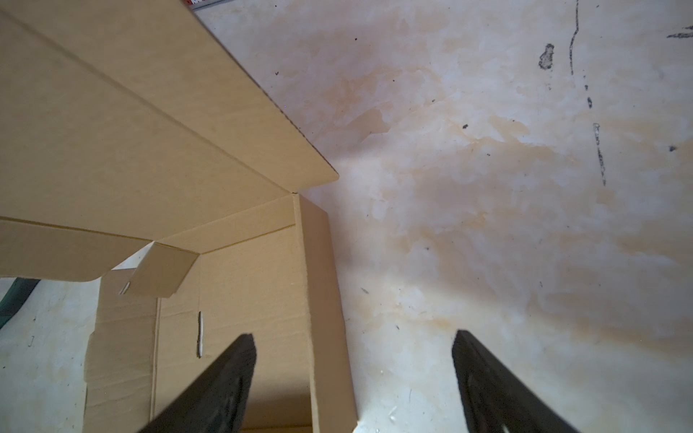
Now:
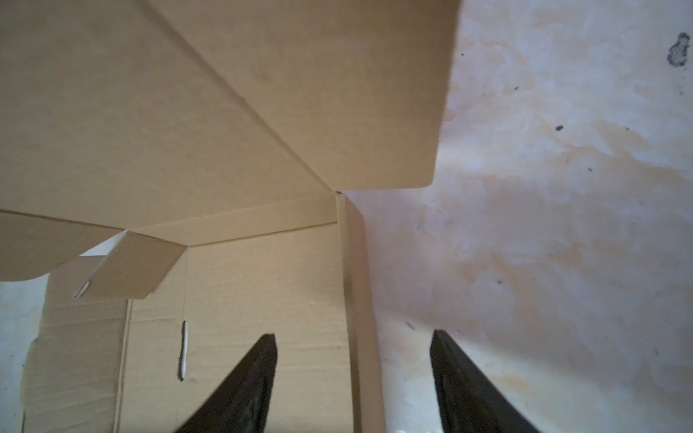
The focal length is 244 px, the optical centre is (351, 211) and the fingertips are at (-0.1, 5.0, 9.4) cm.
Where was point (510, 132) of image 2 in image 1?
[430, 134]
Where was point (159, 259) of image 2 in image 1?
[179, 264]
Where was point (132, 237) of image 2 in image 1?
[158, 247]
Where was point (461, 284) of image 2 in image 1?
[400, 254]
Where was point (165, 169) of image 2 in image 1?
[172, 187]
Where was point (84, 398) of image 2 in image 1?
[128, 376]
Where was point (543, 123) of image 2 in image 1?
[453, 124]
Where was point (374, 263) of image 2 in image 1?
[336, 247]
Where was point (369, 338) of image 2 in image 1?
[332, 308]
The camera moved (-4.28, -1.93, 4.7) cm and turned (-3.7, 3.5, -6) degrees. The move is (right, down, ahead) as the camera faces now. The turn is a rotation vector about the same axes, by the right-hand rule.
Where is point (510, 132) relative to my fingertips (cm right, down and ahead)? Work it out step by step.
In image 1: (430, 134)
Lens distortion: small
Without the rotation = (430, 134) rotated by (3.7, -3.5, 6) degrees = (424, 126)
Parallax in x = 424 - 510 = -86 px
Pixels from centre = 424 - 351 = 73 px
Depth = (focal length * move right - pixels from centre * move ahead) / parallax = (244 * (-4.28) - 73 * 4.7) / (-86) = (-1044.32 - 343.1) / (-86) = -1387.42 / (-86) = 16.1 cm
Right of the camera ≈ 10.6 cm
Down from the camera ≈ -4.9 cm
Offset = (right, down, depth) - fingertips = (10.6, -4.9, 16.1) - (-0.1, 5.0, 9.4) = (10.7, -9.9, 6.7) cm
If I closed now, would that point be between the fingertips? no
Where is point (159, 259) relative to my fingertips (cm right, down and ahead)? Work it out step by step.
In image 1: (179, 264)
Lens distortion: small
Without the rotation = (179, 264) rotated by (3.7, -3.5, 6) degrees = (153, 230)
Parallax in y = 230 - 259 = -29 px
Pixels from centre = 230 - 211 = 19 px
Depth = (focal length * move down - pixels from centre * move ahead) / parallax = (244 * (-1.93) - 19 * 4.7) / (-29) = (-470.92 - 89.3) / (-29) = -560.22 / (-29) = 19.3 cm
Right of the camera ≈ -15.3 cm
Down from the camera ≈ 3.6 cm
Offset = (right, down, depth) - fingertips = (-15.3, 3.6, 19.3) - (-0.1, 5.0, 9.4) = (-15.2, -1.4, 9.9) cm
If I closed now, would that point be between the fingertips? no
